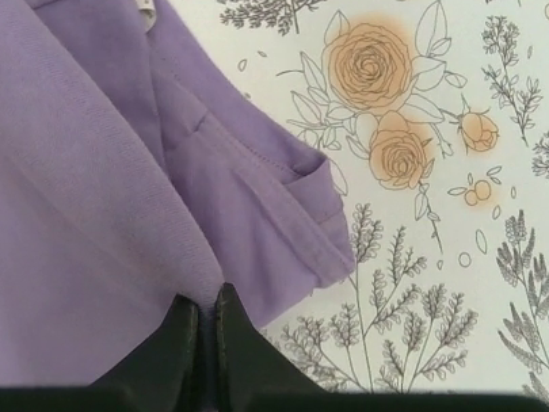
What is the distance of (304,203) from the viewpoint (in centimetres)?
22.5

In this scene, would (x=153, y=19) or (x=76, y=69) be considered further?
(x=153, y=19)

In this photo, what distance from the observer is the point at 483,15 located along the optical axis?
251 mm

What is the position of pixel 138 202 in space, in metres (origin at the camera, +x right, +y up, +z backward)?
(-0.036, 0.001, -0.139)

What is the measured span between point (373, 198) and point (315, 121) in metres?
0.04

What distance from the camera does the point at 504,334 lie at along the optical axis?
0.820 feet

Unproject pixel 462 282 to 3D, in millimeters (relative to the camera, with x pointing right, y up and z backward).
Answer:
(83, -34, -246)

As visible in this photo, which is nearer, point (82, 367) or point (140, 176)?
point (140, 176)

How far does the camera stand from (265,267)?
0.715 ft

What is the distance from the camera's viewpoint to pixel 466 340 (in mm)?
246

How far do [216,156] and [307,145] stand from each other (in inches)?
1.60

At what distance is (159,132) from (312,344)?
11.1 centimetres

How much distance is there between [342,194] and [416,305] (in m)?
0.06

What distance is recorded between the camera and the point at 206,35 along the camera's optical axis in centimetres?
22.5

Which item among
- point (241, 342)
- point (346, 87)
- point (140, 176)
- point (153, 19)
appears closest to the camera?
point (241, 342)

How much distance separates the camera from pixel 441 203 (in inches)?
9.64

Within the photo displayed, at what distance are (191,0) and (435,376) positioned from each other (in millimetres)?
195

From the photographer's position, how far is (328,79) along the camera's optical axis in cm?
23.6

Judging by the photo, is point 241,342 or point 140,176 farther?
point 140,176

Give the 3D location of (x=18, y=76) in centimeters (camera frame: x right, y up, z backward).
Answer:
(-6.9, 3.5, -13.8)

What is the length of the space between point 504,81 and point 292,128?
0.328ft

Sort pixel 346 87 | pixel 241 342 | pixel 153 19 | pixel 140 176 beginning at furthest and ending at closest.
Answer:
1. pixel 346 87
2. pixel 153 19
3. pixel 140 176
4. pixel 241 342

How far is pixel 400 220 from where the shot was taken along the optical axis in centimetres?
24.1
